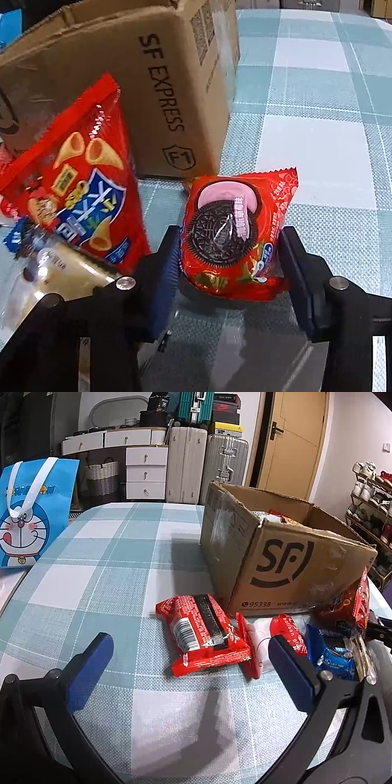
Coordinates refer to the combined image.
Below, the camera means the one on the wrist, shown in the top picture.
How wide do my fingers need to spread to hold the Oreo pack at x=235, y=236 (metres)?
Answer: 0.043
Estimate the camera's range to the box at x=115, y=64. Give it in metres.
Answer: 0.111
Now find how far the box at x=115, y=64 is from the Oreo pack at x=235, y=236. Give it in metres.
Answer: 0.097
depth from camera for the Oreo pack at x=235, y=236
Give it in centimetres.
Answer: 10.8
